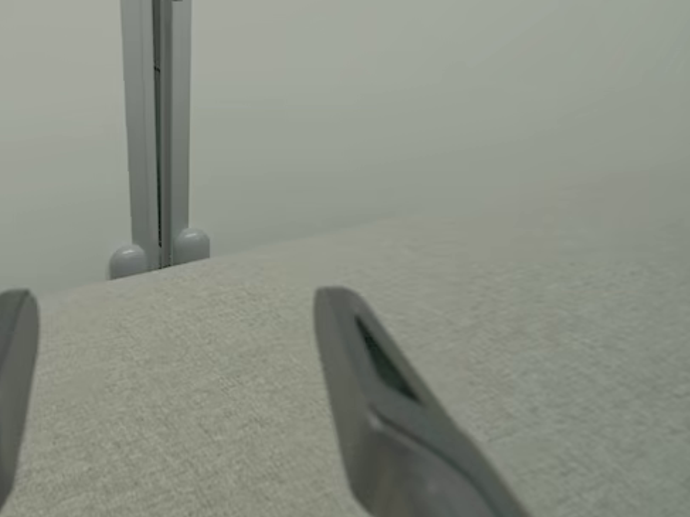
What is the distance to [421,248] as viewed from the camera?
41.9cm

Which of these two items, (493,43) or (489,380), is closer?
(489,380)

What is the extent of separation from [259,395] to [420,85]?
57.9 centimetres

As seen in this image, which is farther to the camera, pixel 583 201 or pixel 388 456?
pixel 583 201

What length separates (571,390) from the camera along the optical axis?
1.005ft

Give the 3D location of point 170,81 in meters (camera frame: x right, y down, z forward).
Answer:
(-0.157, -0.163, 0.621)

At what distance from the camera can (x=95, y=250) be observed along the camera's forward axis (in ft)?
2.112

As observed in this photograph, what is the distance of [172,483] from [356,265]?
190mm

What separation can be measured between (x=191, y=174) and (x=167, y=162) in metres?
0.037

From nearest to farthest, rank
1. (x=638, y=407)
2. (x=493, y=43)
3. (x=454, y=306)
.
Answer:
1. (x=638, y=407)
2. (x=454, y=306)
3. (x=493, y=43)

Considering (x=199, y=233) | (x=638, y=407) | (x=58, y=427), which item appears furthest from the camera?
(x=199, y=233)

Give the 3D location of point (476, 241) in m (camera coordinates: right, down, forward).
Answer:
(0.076, -0.010, 0.437)

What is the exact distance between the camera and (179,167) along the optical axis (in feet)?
2.168

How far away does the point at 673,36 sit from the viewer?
3.215 feet

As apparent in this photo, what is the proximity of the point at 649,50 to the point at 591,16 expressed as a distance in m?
0.125

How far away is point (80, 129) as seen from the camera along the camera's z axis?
0.585 m

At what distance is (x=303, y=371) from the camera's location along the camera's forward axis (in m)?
0.297

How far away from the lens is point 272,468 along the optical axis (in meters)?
0.243

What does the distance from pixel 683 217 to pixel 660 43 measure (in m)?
0.562

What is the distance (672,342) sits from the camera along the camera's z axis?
0.350m

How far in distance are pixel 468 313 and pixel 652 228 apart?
0.185m

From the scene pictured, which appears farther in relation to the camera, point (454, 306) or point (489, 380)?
point (454, 306)

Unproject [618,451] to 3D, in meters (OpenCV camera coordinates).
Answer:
(0.097, 0.070, 0.276)
